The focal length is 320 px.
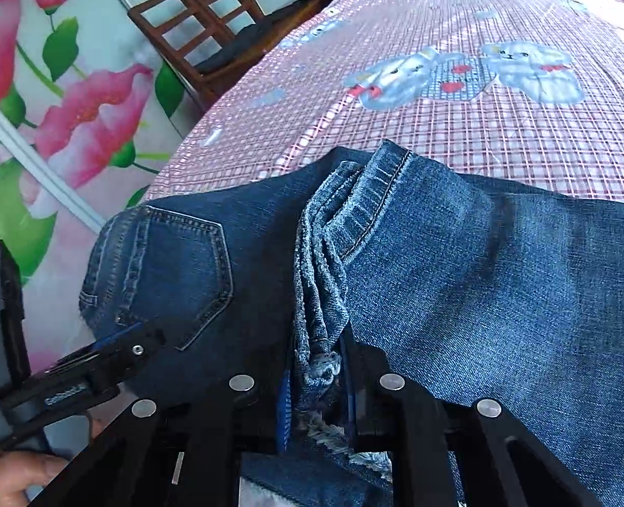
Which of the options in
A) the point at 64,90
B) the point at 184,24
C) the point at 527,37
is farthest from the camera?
the point at 184,24

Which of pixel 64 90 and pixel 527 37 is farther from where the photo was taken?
pixel 64 90

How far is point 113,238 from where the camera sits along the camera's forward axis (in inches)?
11.91

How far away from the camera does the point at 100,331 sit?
0.28m

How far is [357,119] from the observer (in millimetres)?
299

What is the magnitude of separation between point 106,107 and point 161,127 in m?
0.30

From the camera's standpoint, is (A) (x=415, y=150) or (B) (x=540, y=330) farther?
(A) (x=415, y=150)

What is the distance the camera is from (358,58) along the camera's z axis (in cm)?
40.1

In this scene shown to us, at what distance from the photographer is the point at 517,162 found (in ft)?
0.62

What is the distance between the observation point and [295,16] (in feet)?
3.38

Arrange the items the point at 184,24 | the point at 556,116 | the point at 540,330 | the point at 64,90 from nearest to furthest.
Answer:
the point at 540,330 → the point at 556,116 → the point at 64,90 → the point at 184,24

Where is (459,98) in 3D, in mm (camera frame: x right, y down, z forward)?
(141, -148, 255)

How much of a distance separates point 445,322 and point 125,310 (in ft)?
0.91

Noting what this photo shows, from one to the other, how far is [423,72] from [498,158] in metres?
0.17

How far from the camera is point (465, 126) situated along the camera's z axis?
23.0 centimetres

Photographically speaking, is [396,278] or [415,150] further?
[415,150]

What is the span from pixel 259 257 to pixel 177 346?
0.10 metres

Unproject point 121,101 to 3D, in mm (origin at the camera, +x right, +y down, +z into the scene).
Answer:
(-824, -647, 1065)

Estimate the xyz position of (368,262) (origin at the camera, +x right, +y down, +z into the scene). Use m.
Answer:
(0.031, 0.005, 0.172)

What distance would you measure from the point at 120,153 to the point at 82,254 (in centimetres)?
44.9

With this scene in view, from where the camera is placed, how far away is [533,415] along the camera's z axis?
0.10 meters

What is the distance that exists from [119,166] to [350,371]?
136.9cm

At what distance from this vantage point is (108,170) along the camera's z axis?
1.07 meters
